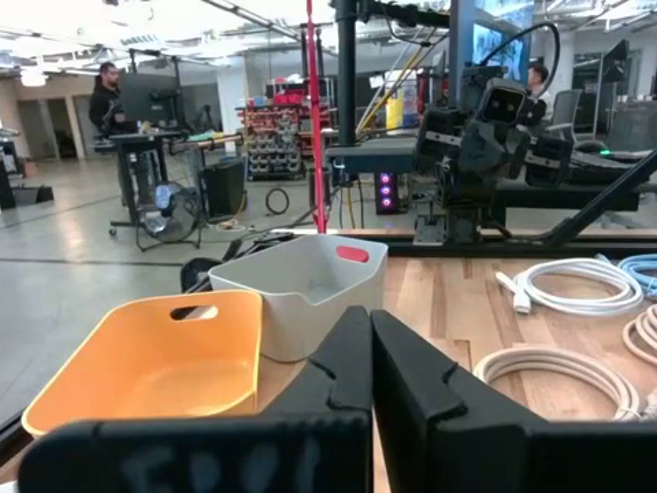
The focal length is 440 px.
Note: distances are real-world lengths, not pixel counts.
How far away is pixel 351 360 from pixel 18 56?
553.6 cm

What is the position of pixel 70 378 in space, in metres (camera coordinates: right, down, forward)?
(-0.183, 0.094, 0.314)

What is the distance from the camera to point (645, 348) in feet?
1.137

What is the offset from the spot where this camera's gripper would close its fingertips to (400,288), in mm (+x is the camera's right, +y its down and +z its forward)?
(65, 24, 360)

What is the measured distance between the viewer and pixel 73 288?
2.590 m

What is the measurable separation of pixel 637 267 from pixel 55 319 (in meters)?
2.532

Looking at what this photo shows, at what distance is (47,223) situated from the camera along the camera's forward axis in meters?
3.658

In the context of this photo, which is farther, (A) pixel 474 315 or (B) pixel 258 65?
(B) pixel 258 65

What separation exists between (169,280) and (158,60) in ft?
8.440

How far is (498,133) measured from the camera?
0.516 m

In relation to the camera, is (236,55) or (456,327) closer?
(456,327)

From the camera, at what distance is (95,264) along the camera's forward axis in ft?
9.343

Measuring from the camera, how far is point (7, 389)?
179.9 centimetres

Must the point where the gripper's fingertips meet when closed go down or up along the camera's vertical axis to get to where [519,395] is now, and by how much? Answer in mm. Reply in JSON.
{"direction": "down", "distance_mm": 86}

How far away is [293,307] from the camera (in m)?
0.398

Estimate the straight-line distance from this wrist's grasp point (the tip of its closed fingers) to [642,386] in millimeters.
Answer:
301

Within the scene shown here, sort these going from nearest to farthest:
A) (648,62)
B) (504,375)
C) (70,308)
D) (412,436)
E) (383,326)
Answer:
(412,436) < (383,326) < (504,375) < (70,308) < (648,62)

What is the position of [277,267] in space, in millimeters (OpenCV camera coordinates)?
(-59, 24, 512)

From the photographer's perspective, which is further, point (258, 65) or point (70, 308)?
point (258, 65)

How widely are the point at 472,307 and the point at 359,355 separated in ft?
1.216

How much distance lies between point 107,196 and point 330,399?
4.681 m

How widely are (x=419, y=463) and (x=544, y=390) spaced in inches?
11.54

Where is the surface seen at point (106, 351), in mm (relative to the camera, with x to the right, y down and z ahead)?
(-187, 88, 372)

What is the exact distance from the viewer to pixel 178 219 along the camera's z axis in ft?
11.478

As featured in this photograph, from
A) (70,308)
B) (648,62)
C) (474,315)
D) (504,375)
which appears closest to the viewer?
(504,375)

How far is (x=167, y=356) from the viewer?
388 millimetres

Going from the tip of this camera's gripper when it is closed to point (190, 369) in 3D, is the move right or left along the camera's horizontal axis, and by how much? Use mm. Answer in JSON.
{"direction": "left", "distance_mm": 126}
